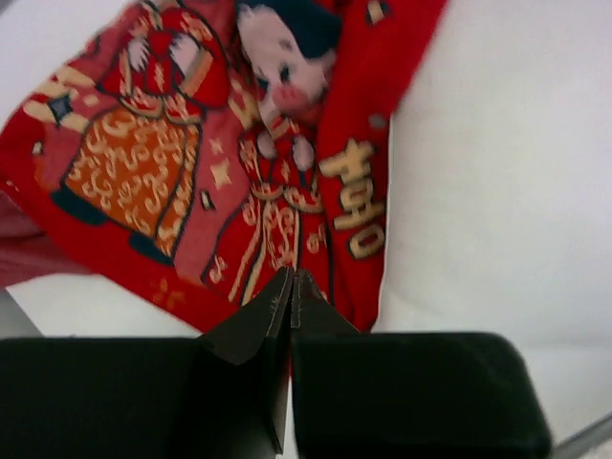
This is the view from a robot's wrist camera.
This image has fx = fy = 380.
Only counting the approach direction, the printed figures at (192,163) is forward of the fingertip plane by 0.169 m.
